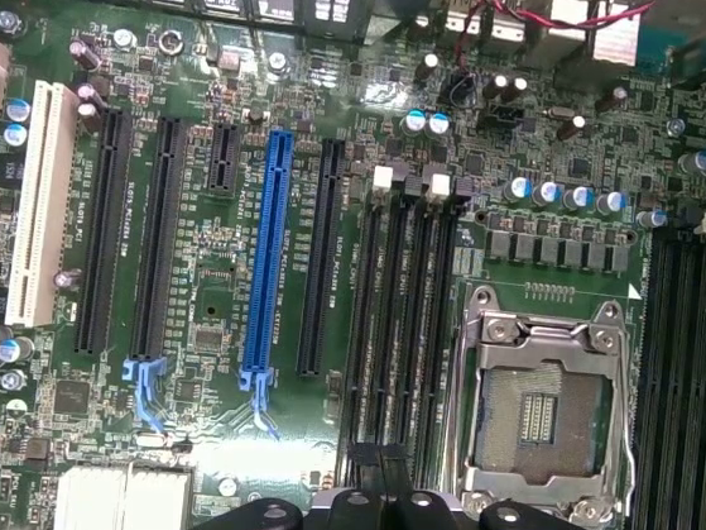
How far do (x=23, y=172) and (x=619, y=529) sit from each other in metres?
0.277

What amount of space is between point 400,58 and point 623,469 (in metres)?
0.193

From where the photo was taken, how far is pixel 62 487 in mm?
179

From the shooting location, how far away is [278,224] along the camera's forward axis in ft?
0.612

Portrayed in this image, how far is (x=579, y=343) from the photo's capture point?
201 millimetres

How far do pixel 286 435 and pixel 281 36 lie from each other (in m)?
0.157

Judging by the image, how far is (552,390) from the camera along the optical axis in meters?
0.201

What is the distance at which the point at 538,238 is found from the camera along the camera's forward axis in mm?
201

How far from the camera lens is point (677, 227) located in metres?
0.204

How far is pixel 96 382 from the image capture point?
7.28 inches

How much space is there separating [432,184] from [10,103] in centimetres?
15.7

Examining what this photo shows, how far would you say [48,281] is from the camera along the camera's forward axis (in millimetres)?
178

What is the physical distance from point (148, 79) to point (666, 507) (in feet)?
0.899

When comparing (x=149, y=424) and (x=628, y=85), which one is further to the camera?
(x=628, y=85)

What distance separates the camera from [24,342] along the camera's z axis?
0.179 metres

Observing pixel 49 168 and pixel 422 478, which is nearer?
pixel 49 168

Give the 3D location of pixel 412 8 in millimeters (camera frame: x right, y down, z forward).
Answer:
(23, -99, 192)

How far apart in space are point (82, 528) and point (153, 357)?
6.8 centimetres

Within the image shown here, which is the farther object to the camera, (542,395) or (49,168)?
(542,395)

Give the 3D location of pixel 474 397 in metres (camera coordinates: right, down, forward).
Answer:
(0.048, 0.053, 0.197)

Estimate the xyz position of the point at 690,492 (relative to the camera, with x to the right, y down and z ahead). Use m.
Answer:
(0.144, 0.097, 0.208)
